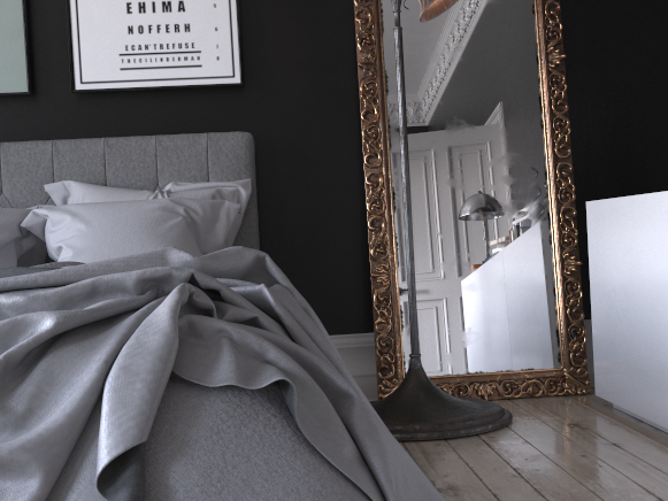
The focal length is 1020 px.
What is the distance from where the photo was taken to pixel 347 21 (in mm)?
4840

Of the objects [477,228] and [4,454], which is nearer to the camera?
[4,454]

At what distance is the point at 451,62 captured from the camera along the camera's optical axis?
15.7ft

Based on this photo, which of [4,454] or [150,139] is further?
[150,139]

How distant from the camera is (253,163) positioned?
468 cm

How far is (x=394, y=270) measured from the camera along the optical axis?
4686mm

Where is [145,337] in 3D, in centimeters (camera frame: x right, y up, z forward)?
(-38, -18, 209)

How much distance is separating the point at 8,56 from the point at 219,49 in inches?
37.6

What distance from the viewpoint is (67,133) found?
477 centimetres

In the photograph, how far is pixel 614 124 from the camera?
492 centimetres

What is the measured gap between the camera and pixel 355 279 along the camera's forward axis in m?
4.85

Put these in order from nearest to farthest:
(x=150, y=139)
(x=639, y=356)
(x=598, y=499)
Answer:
(x=598, y=499) < (x=639, y=356) < (x=150, y=139)

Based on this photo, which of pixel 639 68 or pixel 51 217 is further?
pixel 639 68

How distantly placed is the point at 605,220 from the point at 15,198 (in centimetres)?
257

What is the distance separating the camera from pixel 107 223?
4068 millimetres

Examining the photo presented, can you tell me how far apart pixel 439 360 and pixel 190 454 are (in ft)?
9.23

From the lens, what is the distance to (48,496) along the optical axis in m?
1.94

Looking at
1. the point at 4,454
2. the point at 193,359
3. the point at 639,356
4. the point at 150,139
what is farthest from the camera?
the point at 150,139

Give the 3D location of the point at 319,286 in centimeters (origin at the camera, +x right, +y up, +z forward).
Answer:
(-7, -17, 484)

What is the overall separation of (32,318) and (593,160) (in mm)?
3417

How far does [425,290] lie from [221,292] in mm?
2472

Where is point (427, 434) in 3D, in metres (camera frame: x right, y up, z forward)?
(0.35, -0.69, 3.82)

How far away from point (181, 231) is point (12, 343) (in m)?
2.03
